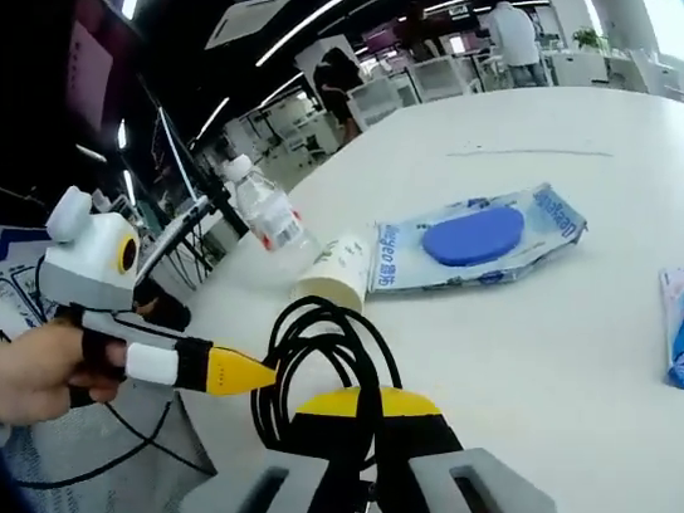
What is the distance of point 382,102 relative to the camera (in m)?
2.49

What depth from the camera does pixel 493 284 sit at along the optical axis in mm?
197

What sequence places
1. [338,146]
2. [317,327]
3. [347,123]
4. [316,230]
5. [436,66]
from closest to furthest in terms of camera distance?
1. [317,327]
2. [316,230]
3. [436,66]
4. [347,123]
5. [338,146]

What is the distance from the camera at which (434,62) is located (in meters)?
1.87

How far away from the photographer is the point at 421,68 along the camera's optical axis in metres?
2.01

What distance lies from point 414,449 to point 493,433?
0.352 ft

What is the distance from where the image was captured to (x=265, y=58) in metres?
4.05

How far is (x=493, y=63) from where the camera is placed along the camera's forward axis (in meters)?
1.72

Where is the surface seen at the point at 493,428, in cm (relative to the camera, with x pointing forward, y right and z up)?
(11.8, 9.1, -10.5)

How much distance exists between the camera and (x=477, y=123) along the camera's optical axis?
493mm

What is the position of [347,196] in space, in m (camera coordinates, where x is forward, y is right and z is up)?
(0.490, 0.010, 0.112)

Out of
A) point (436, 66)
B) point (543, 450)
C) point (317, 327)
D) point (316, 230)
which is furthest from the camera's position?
point (436, 66)

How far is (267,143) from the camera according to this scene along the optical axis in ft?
16.96

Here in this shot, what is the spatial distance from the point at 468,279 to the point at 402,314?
0.07 meters

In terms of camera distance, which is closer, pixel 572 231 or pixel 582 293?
pixel 582 293

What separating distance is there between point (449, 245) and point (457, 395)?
0.14 metres

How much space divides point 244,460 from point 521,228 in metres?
0.34

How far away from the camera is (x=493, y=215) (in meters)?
0.24

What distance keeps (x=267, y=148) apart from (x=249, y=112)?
3.124 ft

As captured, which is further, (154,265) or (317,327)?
(154,265)

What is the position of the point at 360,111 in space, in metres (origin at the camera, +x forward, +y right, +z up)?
(2.535, 0.163, 1.559)

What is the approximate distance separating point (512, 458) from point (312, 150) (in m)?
4.90

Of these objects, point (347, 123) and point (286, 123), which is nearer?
point (347, 123)
